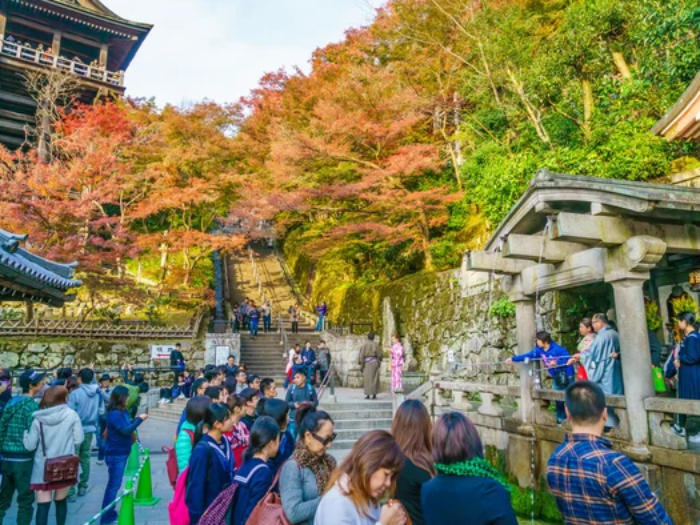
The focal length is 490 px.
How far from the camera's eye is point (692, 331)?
5670 mm

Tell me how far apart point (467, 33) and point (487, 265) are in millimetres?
10800

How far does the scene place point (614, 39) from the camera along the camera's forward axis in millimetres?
13436

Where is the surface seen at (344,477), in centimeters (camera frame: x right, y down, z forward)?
(-3, 106, 243)

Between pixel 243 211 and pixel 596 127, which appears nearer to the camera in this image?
pixel 596 127

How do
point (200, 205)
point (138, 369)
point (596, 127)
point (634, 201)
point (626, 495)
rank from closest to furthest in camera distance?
point (626, 495), point (634, 201), point (596, 127), point (138, 369), point (200, 205)

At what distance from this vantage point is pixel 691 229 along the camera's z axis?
6.37 metres

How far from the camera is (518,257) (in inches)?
286

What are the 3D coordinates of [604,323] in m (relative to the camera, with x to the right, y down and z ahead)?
(3.37, 0.80, 6.51)

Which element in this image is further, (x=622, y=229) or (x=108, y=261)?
(x=108, y=261)

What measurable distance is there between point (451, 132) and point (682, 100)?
11485 mm

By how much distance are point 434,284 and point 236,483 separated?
554 inches

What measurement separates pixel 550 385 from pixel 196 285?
18.9 metres

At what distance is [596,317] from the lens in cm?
662

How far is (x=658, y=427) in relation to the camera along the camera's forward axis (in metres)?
5.57

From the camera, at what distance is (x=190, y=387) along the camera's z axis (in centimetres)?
1572

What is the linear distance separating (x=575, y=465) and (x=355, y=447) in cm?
111

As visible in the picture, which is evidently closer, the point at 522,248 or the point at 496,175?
the point at 522,248

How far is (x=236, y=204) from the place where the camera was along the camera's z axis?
2306 cm

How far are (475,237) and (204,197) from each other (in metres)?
12.2

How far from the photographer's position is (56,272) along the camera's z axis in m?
7.81

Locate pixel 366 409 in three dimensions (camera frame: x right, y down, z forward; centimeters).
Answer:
(39, 357, 1199)

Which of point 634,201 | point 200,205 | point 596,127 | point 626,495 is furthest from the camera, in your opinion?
point 200,205
